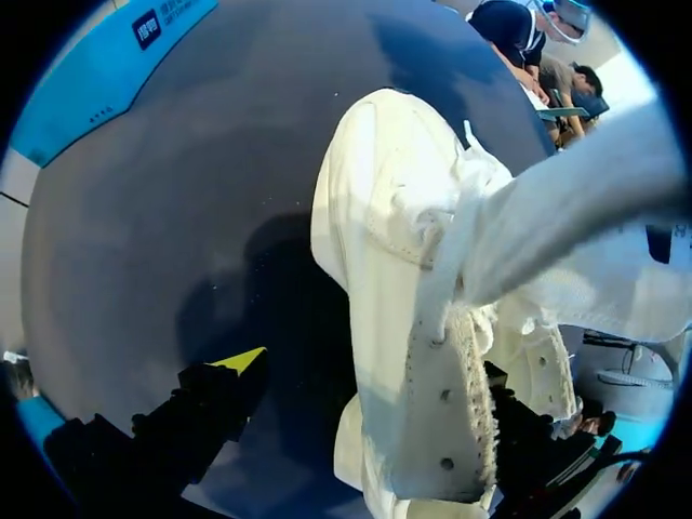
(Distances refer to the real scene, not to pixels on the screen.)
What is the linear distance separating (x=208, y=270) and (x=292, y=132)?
0.384 feet

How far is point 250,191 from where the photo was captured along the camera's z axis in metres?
0.14

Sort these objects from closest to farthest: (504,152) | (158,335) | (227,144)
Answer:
(158,335)
(227,144)
(504,152)

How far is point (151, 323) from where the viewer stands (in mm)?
117

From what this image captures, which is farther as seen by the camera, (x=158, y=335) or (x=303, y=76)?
(x=303, y=76)

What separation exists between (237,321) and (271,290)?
3.1 cm

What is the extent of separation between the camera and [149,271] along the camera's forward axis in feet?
0.40

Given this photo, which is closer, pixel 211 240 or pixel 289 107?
pixel 211 240

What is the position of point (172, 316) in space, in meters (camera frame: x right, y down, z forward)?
(-0.117, 0.035, 0.121)

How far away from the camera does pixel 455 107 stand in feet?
0.62

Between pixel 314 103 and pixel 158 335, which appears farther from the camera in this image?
pixel 314 103

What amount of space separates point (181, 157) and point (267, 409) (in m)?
0.20

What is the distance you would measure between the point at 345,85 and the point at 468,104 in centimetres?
15.5

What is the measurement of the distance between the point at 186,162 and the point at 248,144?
52 millimetres

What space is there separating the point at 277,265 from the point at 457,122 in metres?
0.22

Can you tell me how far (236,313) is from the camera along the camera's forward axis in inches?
5.14

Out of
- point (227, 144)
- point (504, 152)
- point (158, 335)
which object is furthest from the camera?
point (504, 152)

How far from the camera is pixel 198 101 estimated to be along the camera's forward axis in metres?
0.14

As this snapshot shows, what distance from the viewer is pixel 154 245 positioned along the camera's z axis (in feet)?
0.40

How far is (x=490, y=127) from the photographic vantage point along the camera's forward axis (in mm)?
196

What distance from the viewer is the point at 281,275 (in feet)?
0.45

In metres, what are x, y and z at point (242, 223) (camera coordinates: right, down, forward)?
(-0.066, -0.027, 0.137)

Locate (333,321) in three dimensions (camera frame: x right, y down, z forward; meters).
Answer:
(-0.006, 0.036, 0.141)
